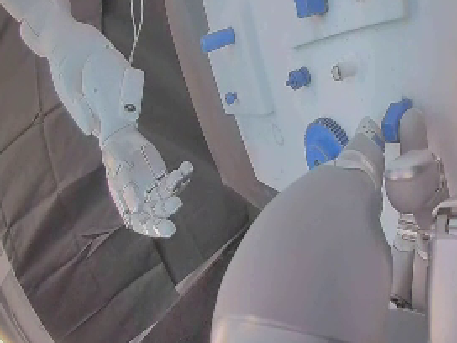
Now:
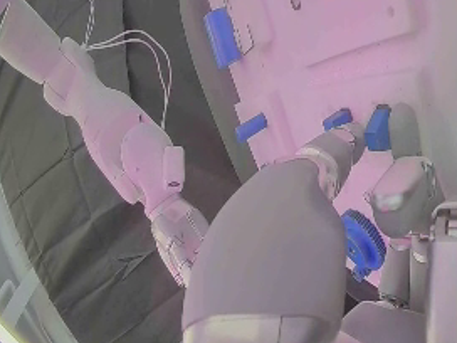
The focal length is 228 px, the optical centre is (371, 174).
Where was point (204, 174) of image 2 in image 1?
[173, 146]
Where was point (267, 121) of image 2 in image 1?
[236, 36]
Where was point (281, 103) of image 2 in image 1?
[251, 11]
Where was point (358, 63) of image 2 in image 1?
out of view
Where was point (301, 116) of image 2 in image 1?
[270, 17]
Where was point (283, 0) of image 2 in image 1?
out of view
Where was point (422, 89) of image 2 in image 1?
out of view
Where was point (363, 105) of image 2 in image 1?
out of view
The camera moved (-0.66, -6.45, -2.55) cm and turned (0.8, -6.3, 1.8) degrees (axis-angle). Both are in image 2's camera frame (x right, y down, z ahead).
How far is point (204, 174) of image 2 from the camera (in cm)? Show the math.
Same point in image 1: (173, 146)
Lens distortion: too large to triangulate
Depth by eye ≈ 95.1 cm
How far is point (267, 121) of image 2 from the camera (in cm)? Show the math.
Same point in image 1: (236, 36)
Lens distortion: too large to triangulate
Depth by eye ≈ 25.0 cm
